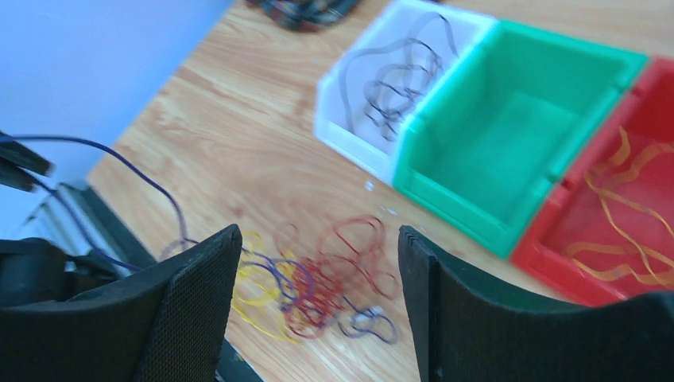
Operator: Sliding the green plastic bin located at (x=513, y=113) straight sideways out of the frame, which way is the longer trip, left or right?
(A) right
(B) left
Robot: (B)
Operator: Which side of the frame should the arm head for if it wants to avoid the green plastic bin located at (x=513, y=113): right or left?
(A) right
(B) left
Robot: (B)
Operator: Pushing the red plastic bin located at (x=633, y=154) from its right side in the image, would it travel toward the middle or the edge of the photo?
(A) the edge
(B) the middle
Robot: (B)
